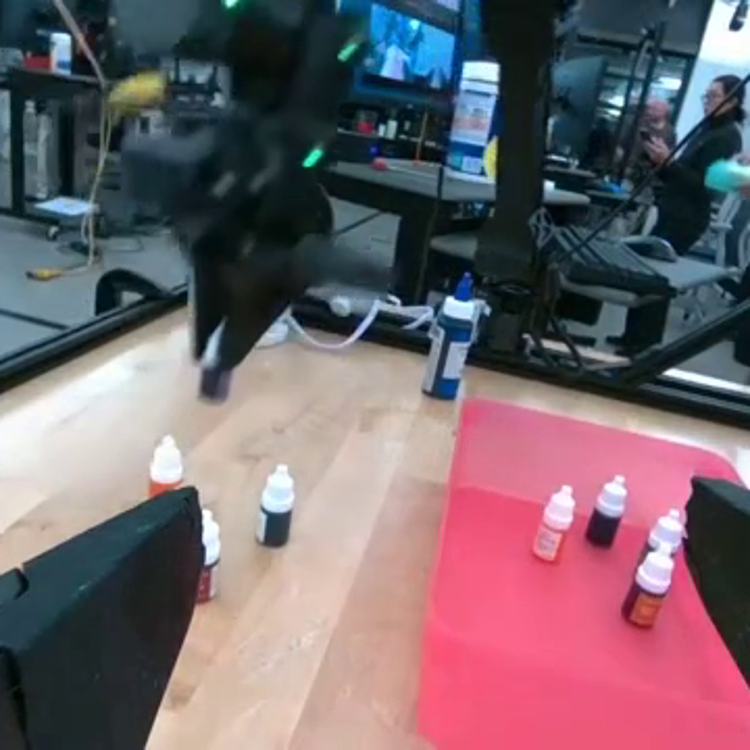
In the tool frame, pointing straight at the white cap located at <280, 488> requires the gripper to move down.
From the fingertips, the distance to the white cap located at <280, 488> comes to 11.0 inches.
